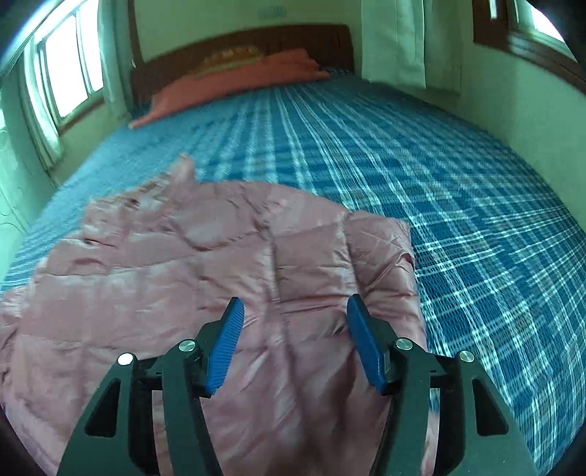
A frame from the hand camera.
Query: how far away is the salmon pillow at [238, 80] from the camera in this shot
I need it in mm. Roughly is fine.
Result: 953
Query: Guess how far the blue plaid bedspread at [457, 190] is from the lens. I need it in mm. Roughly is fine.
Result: 214
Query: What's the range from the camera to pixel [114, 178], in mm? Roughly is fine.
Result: 383
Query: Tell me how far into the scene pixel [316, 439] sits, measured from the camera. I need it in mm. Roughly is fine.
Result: 75
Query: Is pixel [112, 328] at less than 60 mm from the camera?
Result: no
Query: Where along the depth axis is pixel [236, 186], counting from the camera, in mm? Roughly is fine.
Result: 215
